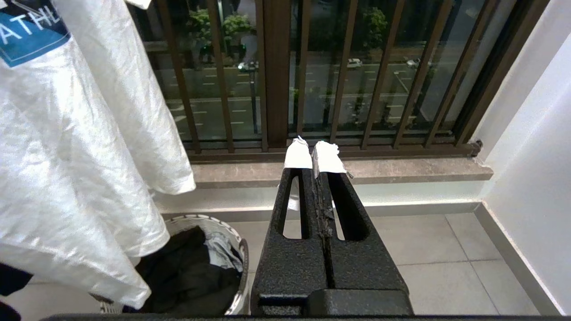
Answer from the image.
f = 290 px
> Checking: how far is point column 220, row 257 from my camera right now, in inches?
33.4
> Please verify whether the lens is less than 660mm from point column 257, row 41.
No
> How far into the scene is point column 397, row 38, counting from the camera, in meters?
0.856
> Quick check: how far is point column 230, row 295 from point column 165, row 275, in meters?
0.194
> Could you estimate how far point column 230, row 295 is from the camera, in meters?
0.721
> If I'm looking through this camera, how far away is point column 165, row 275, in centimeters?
76.9
